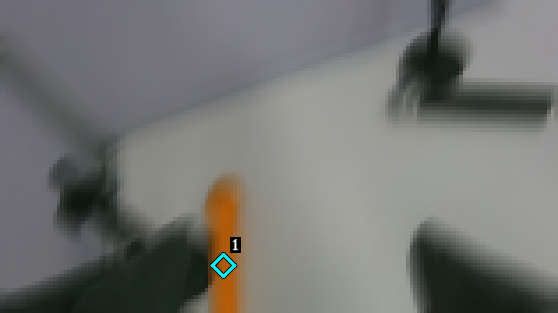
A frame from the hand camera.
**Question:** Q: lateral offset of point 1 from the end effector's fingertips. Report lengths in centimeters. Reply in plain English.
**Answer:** About 10.2 cm to the left.

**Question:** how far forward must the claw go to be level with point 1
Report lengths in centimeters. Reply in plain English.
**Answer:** I'd say 16.4 cm.

